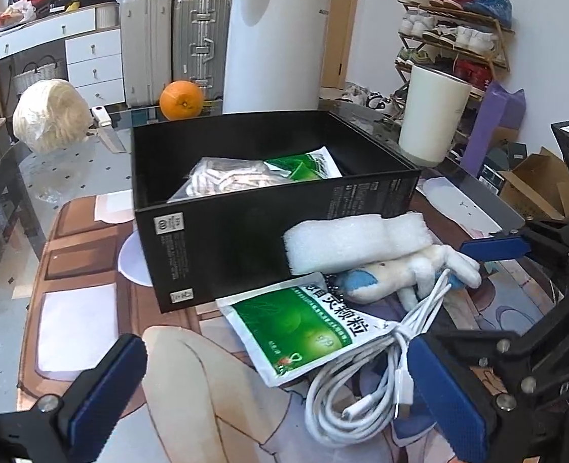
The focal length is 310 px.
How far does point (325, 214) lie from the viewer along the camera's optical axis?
180 mm

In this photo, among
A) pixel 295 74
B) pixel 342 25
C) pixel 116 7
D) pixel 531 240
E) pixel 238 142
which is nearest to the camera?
pixel 531 240

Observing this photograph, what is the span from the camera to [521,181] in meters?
1.021

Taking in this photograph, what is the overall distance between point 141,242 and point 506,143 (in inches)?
61.55

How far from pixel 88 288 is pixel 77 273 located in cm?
2.0

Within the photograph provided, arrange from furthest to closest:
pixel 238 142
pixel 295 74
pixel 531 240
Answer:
pixel 295 74 → pixel 238 142 → pixel 531 240

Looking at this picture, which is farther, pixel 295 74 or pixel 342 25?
pixel 342 25

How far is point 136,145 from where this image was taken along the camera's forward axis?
0.194 metres

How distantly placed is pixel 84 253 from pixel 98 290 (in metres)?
0.042

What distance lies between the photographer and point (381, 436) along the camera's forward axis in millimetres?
126

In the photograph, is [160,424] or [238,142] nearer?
[160,424]

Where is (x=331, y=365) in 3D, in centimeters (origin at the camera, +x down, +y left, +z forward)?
(6.2, -2.2, 13.4)

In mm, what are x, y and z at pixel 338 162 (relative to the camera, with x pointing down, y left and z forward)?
(-63, -49, 276)

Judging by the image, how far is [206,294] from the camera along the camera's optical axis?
176mm

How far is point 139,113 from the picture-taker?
449mm

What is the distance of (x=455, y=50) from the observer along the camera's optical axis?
1218 millimetres

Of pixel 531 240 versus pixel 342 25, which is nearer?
pixel 531 240

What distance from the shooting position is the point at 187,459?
108 mm

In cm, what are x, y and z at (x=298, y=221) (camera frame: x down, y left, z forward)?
(-0.5, -0.8, 17.3)

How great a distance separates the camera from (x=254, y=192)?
0.148 meters

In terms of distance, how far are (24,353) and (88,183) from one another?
19.8cm

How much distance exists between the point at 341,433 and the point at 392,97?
2.053 meters

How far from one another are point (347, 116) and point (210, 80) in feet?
4.906
